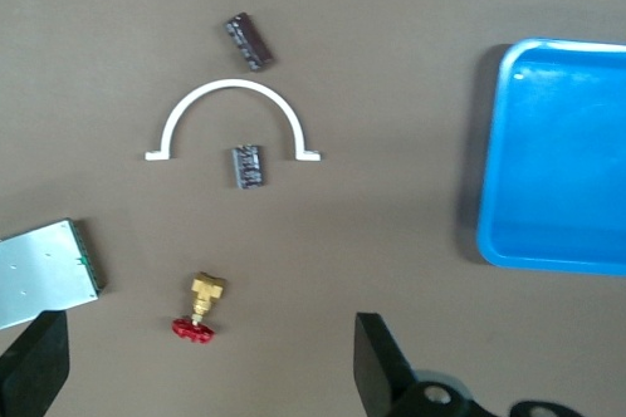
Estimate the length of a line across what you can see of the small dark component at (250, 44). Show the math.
Actual span ~ 6.2 cm
Edge pixels: (234, 18), (264, 65)
Span in pixels = sqrt((264 - 234)**2 + (65 - 18)**2) = 56 px
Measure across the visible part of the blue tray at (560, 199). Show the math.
Actual span ~ 26.2 cm
Edge pixels: (557, 269), (572, 41)
Span in pixels = sqrt((572 - 557)**2 + (269 - 41)**2) = 228 px
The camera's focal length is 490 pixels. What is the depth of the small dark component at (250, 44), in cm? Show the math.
Depth = focal length * actual span / span in pixels = 490 * 6.2 / 56 = 54.2 cm
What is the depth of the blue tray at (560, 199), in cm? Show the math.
Depth = focal length * actual span / span in pixels = 490 * 26.2 / 228 = 56.3 cm
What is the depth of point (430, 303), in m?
0.603
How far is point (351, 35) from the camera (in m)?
0.564
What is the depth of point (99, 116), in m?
0.574
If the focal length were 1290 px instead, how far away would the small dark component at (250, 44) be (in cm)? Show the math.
Depth = focal length * actual span / span in pixels = 1290 * 6.2 / 56 = 142.8 cm
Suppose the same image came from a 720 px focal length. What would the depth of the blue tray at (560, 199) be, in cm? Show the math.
Depth = focal length * actual span / span in pixels = 720 * 26.2 / 228 = 82.7 cm
